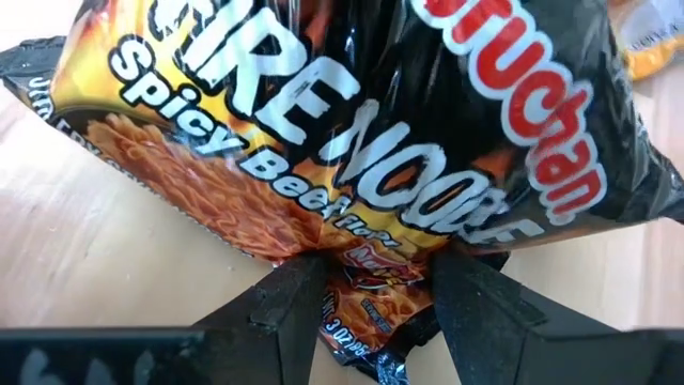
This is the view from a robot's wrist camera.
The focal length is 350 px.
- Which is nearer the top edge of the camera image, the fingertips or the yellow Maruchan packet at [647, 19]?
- The yellow Maruchan packet at [647, 19]
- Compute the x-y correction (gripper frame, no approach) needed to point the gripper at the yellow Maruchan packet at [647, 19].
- Right: 11.0 cm, up: 7.5 cm
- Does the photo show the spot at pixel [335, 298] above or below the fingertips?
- Below
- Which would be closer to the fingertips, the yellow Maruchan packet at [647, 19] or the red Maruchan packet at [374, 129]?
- The red Maruchan packet
